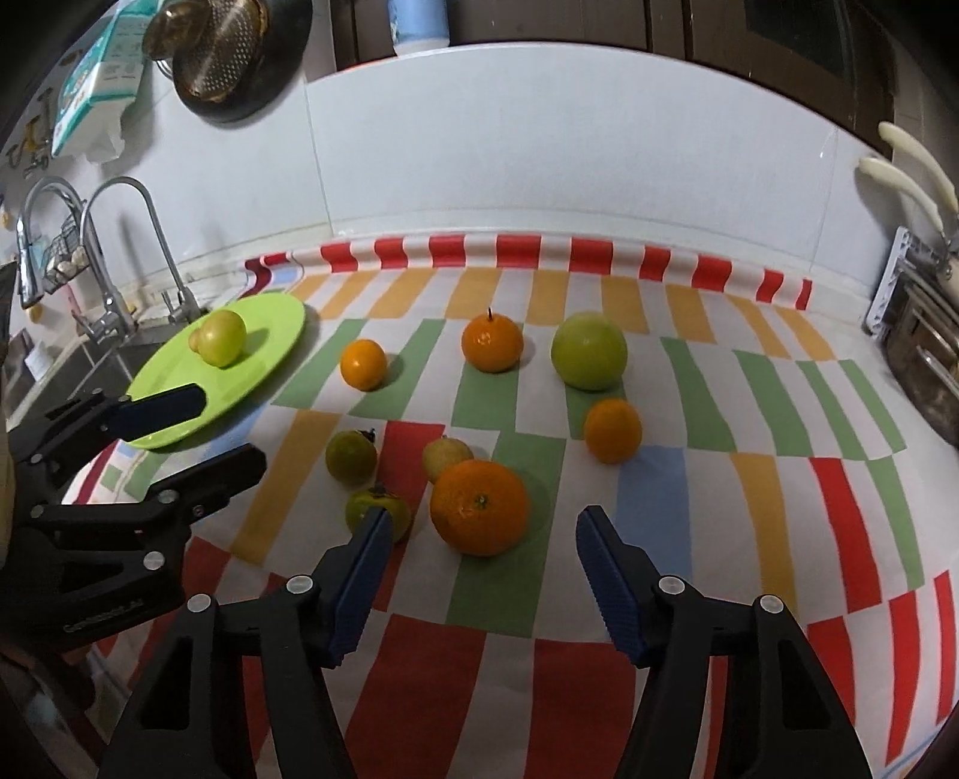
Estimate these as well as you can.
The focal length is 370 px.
[request] Not the length, the width: how wide is the big orange seen at x=480, y=501? [millimeters] Digits only.
[reply] 40
[request] Measure the green apple seen at x=587, y=353 to the lime-green plate seen at x=274, y=317, straight line. [millimeters] Digits only.
[reply] 292
[request] Based on this photo, what's the distance between the big orange seen at x=480, y=501 and the striped cloth seen at x=774, y=474? [millimeters] Digits only.
[reply] 179
[request] How far back from the lens is the striped cloth? [millimeters] Digits only.
[reply] 171
[request] How far away from the viewer does the big orange seen at x=480, y=501 sit? [millimeters] Digits only.
[reply] 140
